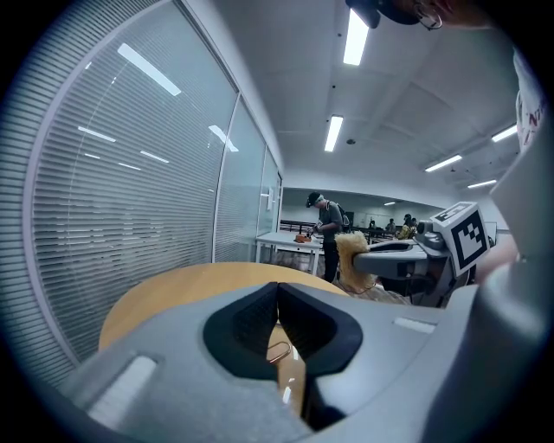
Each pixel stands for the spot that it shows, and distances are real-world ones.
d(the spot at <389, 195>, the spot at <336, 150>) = 7.9 feet.
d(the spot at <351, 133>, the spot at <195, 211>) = 14.5 feet.
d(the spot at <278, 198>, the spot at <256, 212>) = 6.5 feet.
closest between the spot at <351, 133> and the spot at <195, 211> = The spot at <195, 211>.
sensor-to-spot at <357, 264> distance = 0.6 feet.
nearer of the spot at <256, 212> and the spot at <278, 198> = The spot at <256, 212>.
